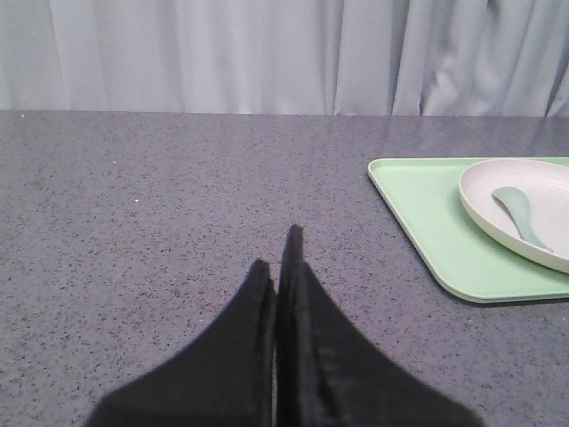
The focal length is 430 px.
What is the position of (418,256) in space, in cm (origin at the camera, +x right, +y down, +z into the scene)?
(13.3, 6.3, 43.8)

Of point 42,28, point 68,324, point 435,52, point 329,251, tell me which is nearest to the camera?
point 68,324

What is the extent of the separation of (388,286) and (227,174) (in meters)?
0.259

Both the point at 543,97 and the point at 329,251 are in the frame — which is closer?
the point at 329,251

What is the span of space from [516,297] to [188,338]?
0.918 ft

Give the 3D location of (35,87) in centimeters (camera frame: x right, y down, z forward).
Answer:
(-38.9, -16.5, 68.5)

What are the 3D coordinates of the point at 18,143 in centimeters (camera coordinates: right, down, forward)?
(-36.3, -6.8, 59.8)

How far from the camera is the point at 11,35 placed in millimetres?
641

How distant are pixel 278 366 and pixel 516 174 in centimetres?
56.5

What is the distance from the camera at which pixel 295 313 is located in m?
0.093

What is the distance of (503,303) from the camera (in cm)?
38.8

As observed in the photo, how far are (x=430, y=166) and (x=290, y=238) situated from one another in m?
0.515

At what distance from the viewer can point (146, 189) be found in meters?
0.518

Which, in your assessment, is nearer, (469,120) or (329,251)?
(329,251)

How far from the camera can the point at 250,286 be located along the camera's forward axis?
106mm

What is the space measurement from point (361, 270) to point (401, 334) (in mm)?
77

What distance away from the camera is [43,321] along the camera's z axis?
34.0cm

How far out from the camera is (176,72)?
0.706 meters

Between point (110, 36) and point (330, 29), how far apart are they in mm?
339

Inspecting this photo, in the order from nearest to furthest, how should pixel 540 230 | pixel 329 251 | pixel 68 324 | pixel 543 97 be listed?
pixel 68 324 < pixel 329 251 < pixel 540 230 < pixel 543 97

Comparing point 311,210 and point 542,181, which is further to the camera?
point 542,181

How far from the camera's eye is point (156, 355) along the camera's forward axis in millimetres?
319

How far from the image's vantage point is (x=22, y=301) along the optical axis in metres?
0.356
